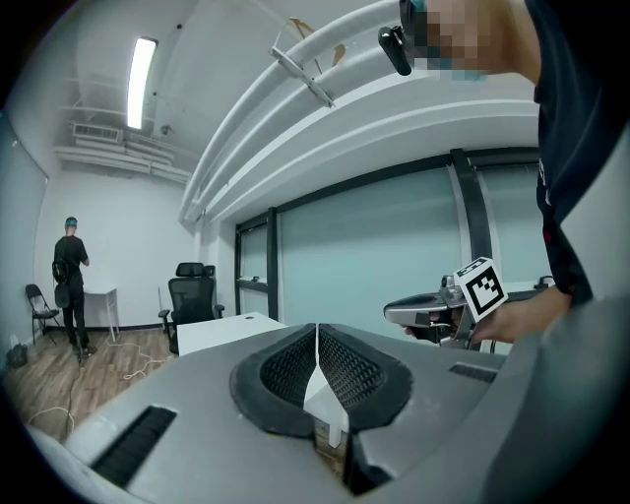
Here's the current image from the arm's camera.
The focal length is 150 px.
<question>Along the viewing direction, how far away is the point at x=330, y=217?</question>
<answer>4.2 ft</answer>
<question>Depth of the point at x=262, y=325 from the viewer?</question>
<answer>2.9 ft</answer>
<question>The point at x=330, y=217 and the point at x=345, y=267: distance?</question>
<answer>1.5 ft</answer>
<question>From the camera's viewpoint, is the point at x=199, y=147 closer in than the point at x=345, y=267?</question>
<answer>no</answer>
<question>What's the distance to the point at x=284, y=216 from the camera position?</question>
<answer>5.4 ft</answer>
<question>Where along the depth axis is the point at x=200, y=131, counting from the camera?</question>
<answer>5.6 ft</answer>
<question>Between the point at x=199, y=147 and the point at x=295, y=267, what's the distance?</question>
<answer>9.8 ft</answer>
